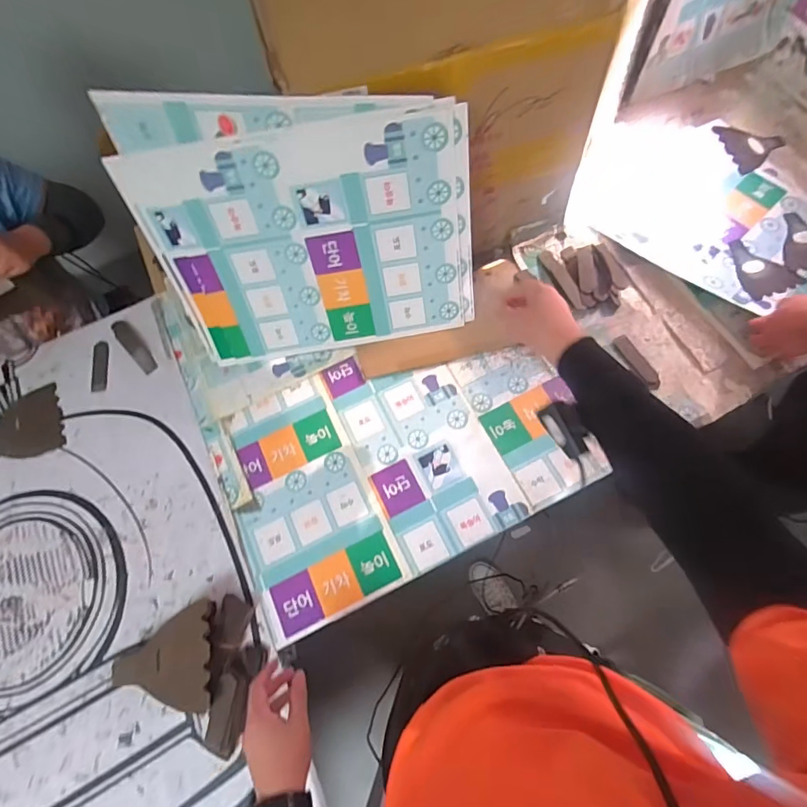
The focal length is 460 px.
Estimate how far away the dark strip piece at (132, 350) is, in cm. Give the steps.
Endpoints: (115, 321), (155, 370)
True size: about 13.5 cm
Size in the image = sqrt((155 - 115)^2 + (370 - 321)^2) = 63 px
Distance from the camera = focal length * true size / size in the image = 460 * 13.5 / 63 = 98.6 cm
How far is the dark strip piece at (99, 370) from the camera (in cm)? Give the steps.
Endpoints: (102, 341), (98, 392)
True size: about 10.9 cm
Size in the image = sqrt((102 - 98)^2 + (392 - 341)^2) = 51 px
Distance from the camera = focal length * true size / size in the image = 460 * 10.9 / 51 = 98.3 cm
